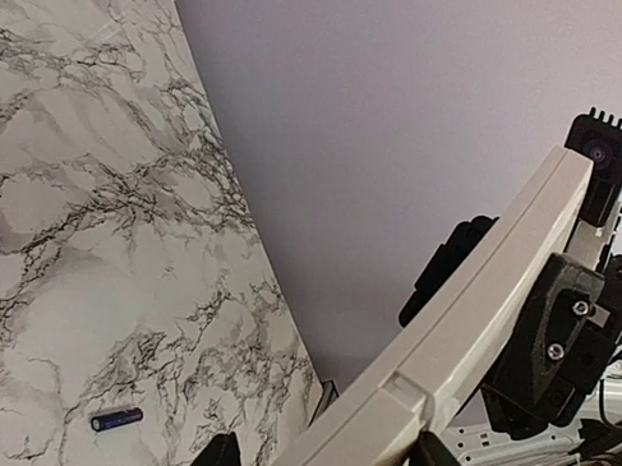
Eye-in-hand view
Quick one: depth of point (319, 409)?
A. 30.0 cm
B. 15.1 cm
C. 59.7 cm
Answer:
C. 59.7 cm
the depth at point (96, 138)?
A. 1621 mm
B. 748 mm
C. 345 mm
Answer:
C. 345 mm
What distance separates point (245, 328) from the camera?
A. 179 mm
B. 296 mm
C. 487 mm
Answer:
C. 487 mm
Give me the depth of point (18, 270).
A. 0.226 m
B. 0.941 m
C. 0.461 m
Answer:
A. 0.226 m
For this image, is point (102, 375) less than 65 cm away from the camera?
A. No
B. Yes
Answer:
B. Yes
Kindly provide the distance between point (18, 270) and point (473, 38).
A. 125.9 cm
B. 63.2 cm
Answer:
B. 63.2 cm
